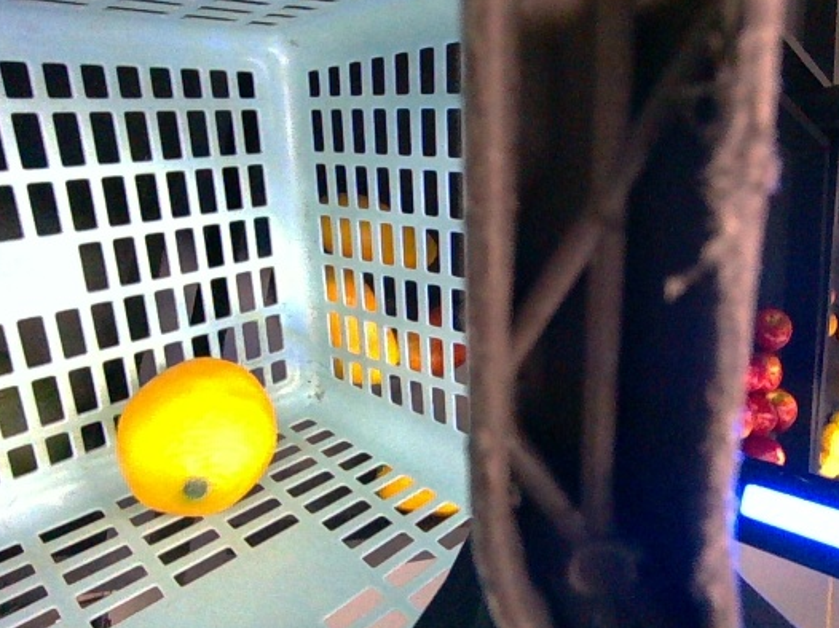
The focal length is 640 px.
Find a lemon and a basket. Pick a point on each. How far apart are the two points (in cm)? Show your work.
Lemon: pixel (196, 434), depth ≈ 26.3 cm
Basket: pixel (185, 153), depth ≈ 29.1 cm
Offset across the image ≈ 12.5 cm
Depth offset = 29.1 − 26.3 = 2.8 cm
Distance = √(offset across the image² + depth offset²) = √(12.5² + 2.8²) = 12.8 cm
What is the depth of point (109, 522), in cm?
28.6
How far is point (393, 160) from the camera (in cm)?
28.9
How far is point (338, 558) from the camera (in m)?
0.26
